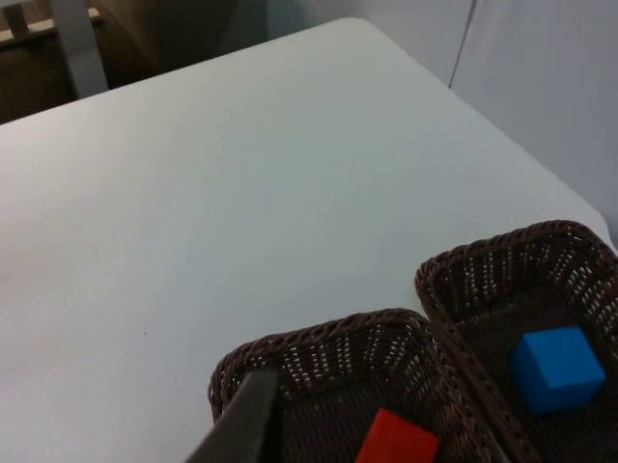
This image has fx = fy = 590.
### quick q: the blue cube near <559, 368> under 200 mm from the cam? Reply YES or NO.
NO

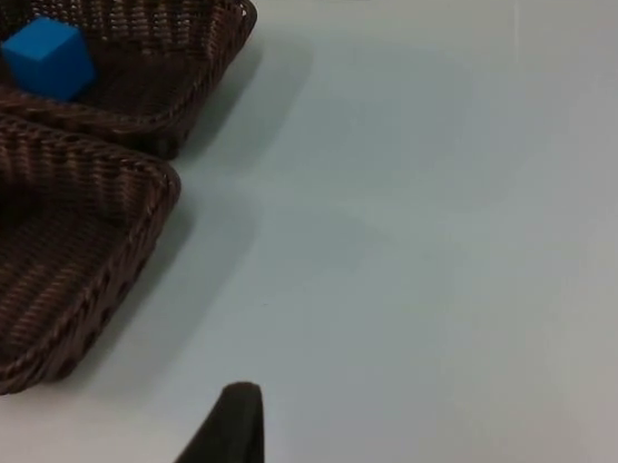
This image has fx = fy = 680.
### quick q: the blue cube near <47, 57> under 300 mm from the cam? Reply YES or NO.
NO

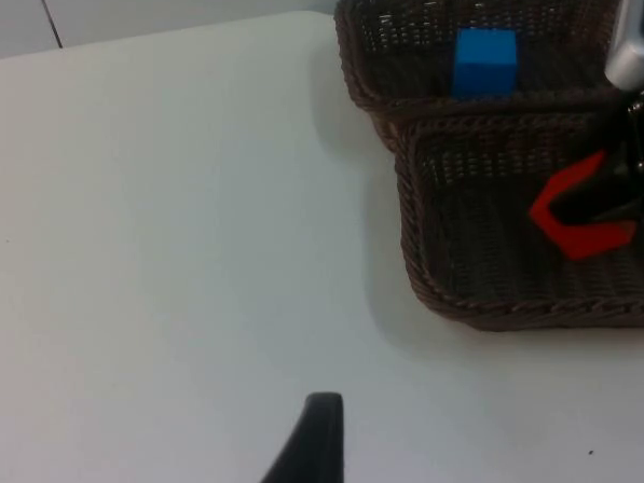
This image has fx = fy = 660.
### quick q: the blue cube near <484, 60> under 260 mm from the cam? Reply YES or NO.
NO

